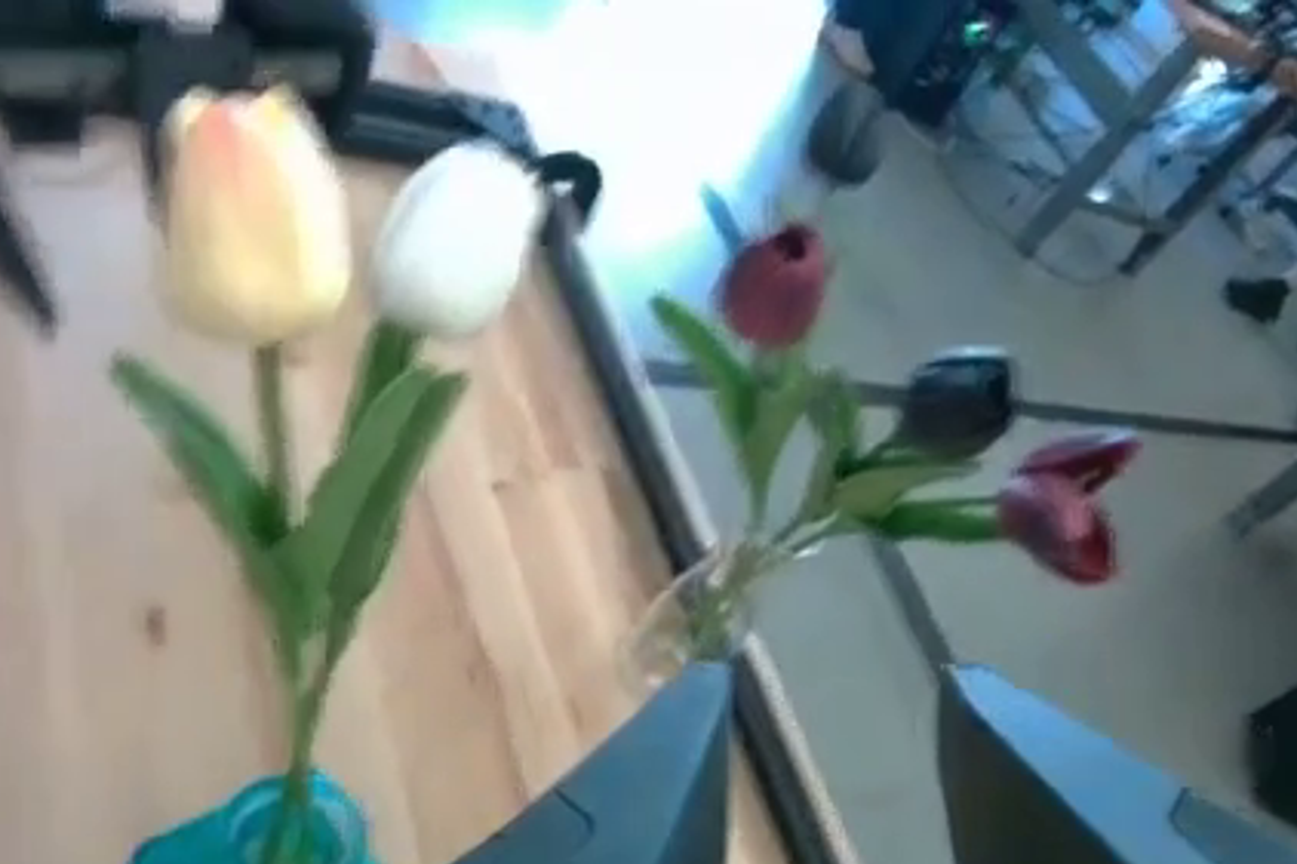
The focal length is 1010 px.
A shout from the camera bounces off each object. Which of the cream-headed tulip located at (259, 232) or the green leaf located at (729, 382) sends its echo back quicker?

the cream-headed tulip

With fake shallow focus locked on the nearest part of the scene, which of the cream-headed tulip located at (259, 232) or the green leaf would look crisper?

the cream-headed tulip

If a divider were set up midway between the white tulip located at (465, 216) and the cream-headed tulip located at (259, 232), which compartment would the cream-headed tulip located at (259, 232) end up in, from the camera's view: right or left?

left

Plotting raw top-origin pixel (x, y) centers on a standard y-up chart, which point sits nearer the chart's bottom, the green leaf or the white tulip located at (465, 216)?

the white tulip

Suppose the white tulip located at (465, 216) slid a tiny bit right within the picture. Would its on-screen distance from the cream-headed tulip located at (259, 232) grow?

yes

